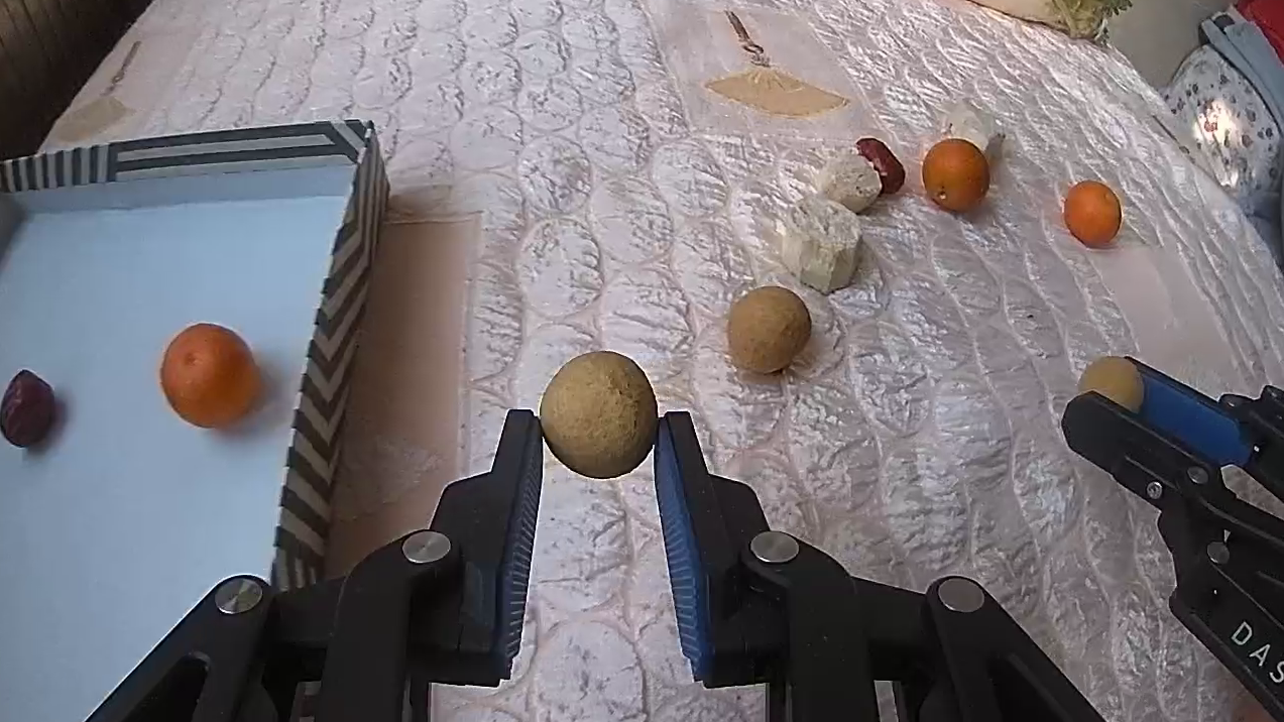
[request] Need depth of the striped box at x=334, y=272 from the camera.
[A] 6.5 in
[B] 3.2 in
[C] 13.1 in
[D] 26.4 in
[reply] A
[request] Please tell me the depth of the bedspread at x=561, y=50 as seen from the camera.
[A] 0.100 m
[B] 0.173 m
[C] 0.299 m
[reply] C
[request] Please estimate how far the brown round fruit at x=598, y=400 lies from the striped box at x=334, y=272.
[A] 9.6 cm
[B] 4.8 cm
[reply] A
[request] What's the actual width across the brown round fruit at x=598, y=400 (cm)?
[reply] 2.2 cm.
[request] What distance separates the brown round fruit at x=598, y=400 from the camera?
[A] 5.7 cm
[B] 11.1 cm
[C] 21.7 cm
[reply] B
